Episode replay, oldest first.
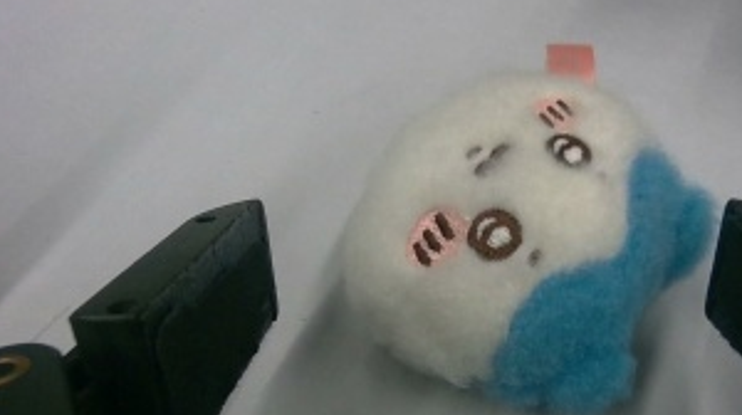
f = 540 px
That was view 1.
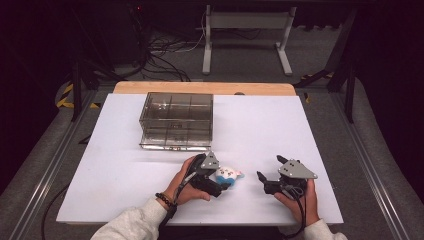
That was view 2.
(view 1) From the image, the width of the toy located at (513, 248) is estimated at 5.0 cm.
